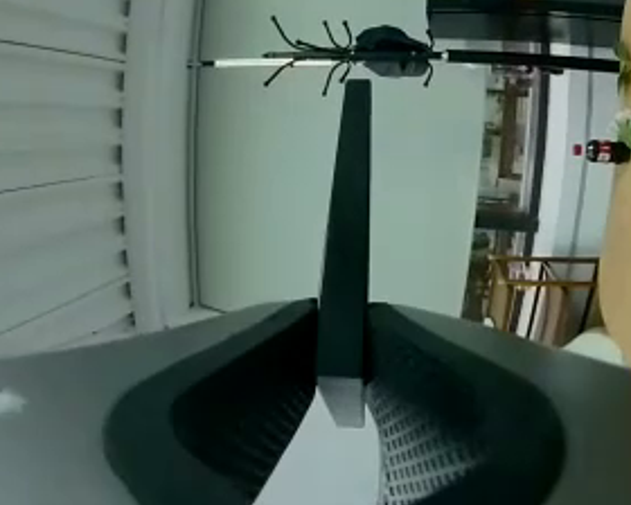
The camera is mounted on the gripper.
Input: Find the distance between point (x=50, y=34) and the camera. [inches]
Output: 55.2 in
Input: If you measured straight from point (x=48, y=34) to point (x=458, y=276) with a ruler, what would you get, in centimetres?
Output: 277.8 cm
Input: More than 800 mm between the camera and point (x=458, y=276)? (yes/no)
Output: yes
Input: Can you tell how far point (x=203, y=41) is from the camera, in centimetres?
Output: 200.4 cm
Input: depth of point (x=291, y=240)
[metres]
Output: 2.295 m
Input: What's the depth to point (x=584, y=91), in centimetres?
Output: 119.9 cm
